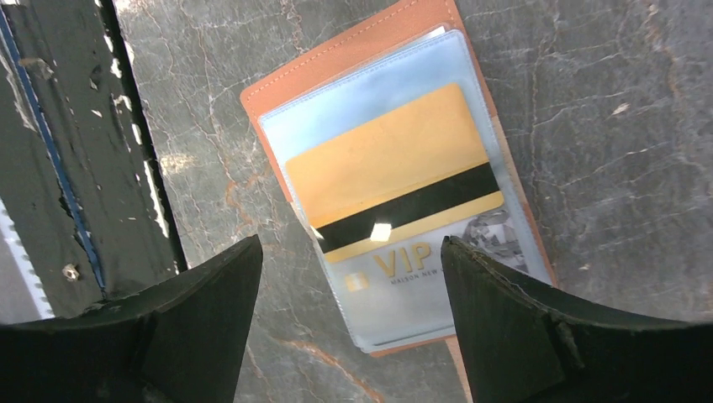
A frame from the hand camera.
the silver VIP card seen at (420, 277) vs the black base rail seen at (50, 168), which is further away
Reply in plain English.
The black base rail is further.

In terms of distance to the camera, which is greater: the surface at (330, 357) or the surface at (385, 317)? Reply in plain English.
I'd go with the surface at (330, 357).

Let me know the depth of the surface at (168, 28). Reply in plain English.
Roughly 17.4cm.

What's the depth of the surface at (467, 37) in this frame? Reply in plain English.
Estimated at 14.7cm.

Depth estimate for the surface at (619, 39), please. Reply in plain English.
The camera is 13.8cm from the surface at (619, 39).

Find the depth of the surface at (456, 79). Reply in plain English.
Its depth is about 14.3cm.

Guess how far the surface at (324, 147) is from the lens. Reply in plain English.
Estimated at 16.3cm.

